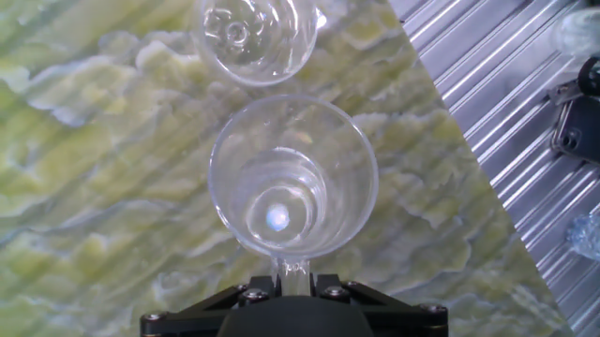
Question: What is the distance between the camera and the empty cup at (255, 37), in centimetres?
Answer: approx. 40.8 centimetres

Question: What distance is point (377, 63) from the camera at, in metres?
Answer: approx. 0.460 metres

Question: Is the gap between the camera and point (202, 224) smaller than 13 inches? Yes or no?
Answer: no

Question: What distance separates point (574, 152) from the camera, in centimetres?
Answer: approx. 56.6 centimetres

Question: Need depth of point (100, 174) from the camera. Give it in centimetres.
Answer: approx. 39.5 centimetres

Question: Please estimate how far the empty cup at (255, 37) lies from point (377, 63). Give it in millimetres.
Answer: approx. 137 millimetres

